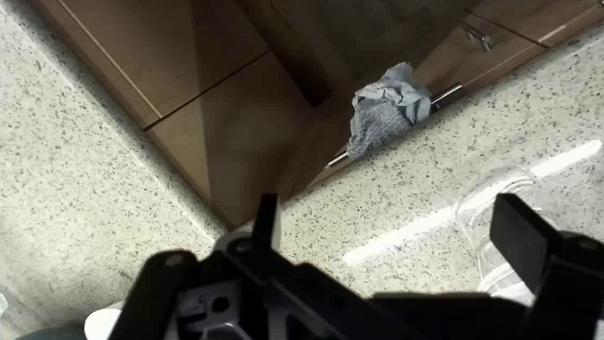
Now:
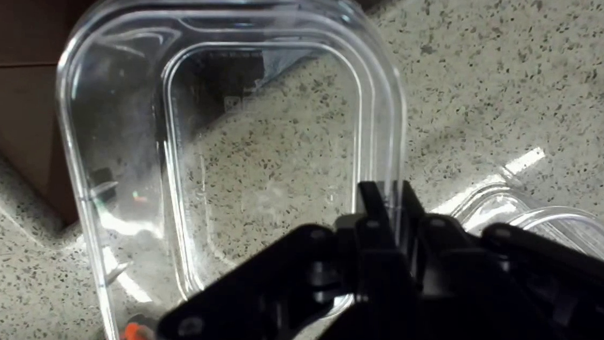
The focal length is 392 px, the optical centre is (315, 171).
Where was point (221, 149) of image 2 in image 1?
[331, 199]
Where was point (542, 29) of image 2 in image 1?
[555, 139]
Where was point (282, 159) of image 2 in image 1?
[369, 207]
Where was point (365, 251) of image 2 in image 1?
on the gripper
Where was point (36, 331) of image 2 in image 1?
hidden
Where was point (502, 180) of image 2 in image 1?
hidden
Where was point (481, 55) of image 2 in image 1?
[510, 153]
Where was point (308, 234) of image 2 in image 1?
on the gripper
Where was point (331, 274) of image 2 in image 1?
on the gripper
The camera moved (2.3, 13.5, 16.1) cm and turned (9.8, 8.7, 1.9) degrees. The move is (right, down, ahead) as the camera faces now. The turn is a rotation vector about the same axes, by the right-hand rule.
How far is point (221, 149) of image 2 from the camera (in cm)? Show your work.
Match in image 1: (331, 199)
Lens distortion: small
With the camera's turn undone = (331, 199) rotated by (-9.8, -8.7, -1.9) degrees = (273, 269)
Disparity in y = 269 - 149 = 120 px
Pixels from centre = 269 - 171 = 98 px
Depth = (focal length · move down - pixels from centre · move ahead) / disparity = (392 · 13.5 - 98 · 16.1) / 120 = (5292 - 1577.8) / 120 = 3714.2 / 120 = 31.0 cm
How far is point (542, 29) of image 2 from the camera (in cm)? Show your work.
Match in image 1: (555, 139)
Lens distortion: small
With the camera's turn undone = (555, 139) rotated by (-9.8, -8.7, -1.9) degrees = (479, 200)
Disparity in y = 200 - 29 = 171 px
Pixels from centre = 200 - 171 = 29 px
Depth = (focal length · move down - pixels from centre · move ahead) / disparity = (392 · 13.5 - 29 · 16.1) / 171 = (5292 - 466.9) / 171 = 4825.1 / 171 = 28.2 cm
